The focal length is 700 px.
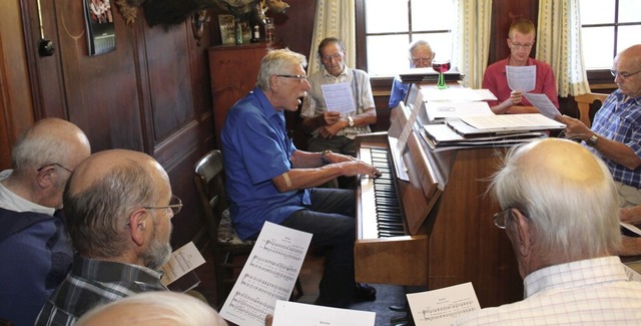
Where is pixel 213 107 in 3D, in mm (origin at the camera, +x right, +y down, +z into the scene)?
(-707, -365, 4625)

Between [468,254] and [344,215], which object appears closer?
[468,254]

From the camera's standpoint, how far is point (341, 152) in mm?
4633

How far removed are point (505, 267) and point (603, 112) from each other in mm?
1543

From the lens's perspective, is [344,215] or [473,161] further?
[344,215]

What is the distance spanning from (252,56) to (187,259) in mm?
2466

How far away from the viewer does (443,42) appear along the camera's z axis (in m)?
5.38

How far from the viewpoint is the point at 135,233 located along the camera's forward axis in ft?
5.46

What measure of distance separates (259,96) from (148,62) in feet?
2.20

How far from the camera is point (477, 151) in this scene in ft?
7.39

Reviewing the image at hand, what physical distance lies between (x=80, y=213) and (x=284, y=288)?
0.78 metres

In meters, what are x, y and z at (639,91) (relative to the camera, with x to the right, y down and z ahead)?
(1.46, -0.33, 3.20)

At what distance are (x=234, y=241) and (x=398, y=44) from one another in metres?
2.78

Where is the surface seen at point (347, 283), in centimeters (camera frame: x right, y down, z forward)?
(12, 57, 329)

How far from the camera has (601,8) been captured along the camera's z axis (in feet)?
17.2

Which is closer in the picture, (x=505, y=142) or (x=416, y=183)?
(x=505, y=142)

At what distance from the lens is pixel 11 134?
7.34 feet

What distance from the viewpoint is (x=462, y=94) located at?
3.16 metres

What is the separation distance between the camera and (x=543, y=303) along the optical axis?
1.36 m

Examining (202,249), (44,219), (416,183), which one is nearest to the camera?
(44,219)

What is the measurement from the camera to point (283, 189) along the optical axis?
10.2 ft

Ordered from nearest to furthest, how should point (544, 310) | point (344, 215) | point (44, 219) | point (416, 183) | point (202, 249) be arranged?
point (544, 310), point (44, 219), point (416, 183), point (344, 215), point (202, 249)

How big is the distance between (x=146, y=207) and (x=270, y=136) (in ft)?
4.98
